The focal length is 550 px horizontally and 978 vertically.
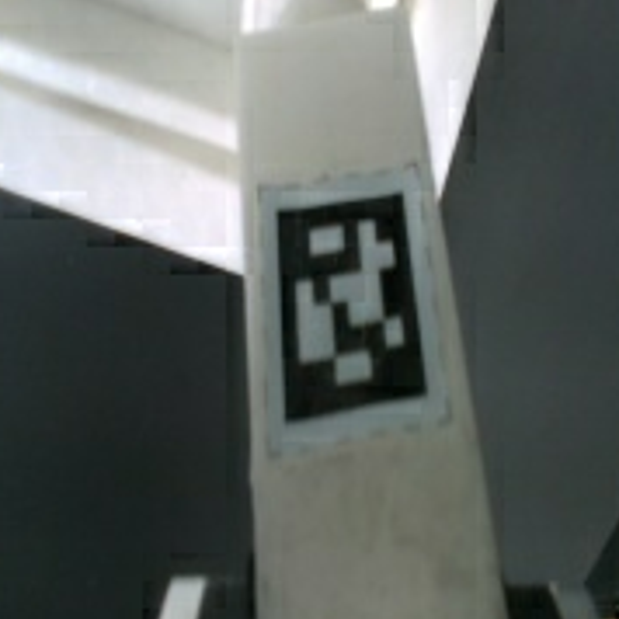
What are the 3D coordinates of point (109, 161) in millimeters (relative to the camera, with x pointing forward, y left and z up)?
(166, 58, 24)

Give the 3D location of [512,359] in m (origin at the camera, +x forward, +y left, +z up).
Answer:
(0.232, -0.088, -0.012)

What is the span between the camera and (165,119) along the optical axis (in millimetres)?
162

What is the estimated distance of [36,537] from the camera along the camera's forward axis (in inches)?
10.67

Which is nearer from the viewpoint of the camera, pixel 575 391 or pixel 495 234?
pixel 495 234

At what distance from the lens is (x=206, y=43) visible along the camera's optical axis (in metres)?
0.173

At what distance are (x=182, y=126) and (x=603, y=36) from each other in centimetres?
13.8

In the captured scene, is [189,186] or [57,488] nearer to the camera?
[189,186]

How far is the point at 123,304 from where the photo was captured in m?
0.220

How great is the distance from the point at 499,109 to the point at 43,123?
14.5 cm

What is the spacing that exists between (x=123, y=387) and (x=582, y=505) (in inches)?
8.65

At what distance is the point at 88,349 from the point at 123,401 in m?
0.019

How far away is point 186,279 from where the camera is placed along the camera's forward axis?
0.216m

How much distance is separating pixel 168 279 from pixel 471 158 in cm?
11.7

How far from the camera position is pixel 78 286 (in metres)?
0.217

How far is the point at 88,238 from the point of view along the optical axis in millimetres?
209

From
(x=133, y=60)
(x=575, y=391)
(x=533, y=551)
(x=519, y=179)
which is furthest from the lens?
(x=533, y=551)

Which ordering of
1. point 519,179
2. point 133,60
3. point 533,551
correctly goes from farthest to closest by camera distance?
point 533,551, point 519,179, point 133,60

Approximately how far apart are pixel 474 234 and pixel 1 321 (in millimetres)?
185

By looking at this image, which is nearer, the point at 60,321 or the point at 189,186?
the point at 189,186

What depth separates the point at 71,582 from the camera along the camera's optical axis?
284 mm

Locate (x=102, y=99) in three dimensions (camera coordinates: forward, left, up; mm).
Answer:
(159, 58, 33)

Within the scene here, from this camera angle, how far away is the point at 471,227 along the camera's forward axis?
8.16 inches
